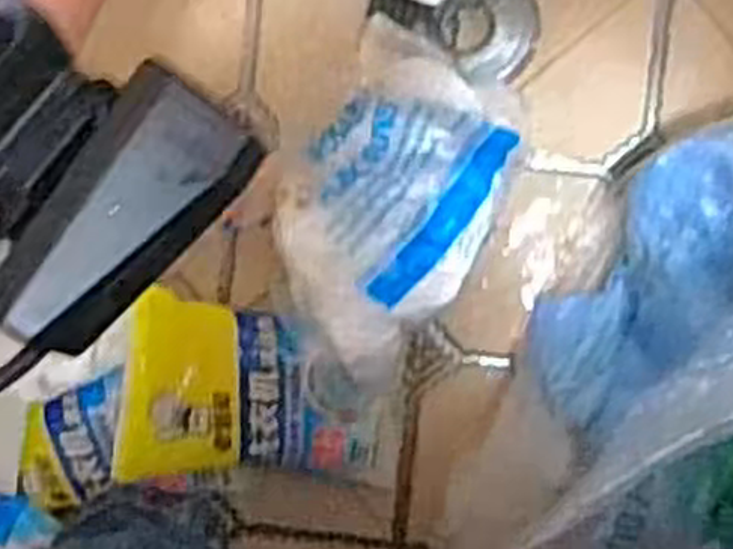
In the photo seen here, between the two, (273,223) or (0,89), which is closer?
(0,89)

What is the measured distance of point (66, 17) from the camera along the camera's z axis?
258mm

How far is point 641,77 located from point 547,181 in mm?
73

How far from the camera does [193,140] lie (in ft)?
0.851

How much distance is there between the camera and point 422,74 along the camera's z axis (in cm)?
56.1

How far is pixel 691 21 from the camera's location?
597 millimetres

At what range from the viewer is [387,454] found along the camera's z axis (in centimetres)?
61.8

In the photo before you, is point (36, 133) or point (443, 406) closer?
point (36, 133)

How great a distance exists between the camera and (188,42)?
610 mm

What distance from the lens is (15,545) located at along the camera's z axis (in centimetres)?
59.5

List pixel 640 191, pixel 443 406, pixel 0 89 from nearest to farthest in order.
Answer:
pixel 0 89 < pixel 640 191 < pixel 443 406

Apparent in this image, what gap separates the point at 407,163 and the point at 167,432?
0.178 metres

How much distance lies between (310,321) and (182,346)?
0.214 ft

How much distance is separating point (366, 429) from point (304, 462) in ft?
0.128

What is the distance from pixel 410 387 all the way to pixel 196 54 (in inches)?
8.22

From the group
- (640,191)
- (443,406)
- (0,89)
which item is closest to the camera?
(0,89)

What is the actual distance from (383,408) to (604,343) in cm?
11.8

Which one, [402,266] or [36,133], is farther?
[402,266]

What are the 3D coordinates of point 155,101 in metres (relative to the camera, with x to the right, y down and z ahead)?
(-0.047, -0.039, 0.259)

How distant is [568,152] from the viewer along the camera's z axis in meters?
0.594

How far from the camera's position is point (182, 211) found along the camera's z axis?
10.29 inches

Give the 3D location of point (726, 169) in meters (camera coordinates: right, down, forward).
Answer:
(0.163, -0.048, 0.531)

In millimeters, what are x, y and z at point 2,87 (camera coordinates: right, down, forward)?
(-79, -41, 251)
